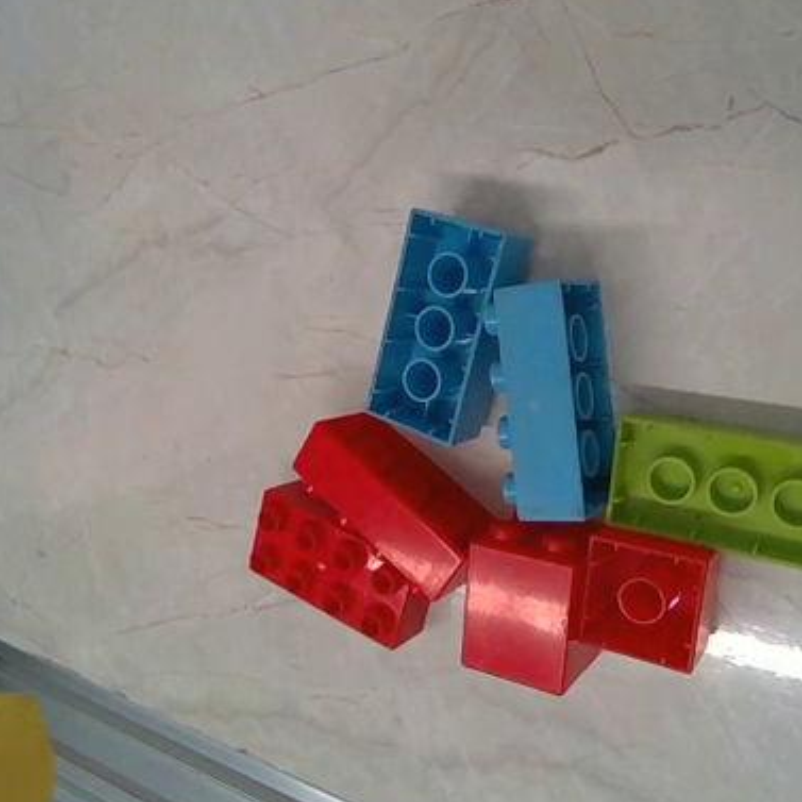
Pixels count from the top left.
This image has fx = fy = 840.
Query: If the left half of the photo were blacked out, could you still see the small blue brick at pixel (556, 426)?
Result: yes
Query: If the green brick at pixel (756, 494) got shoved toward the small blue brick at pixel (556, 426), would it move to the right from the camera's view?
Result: no
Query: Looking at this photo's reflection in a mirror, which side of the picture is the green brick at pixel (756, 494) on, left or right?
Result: left
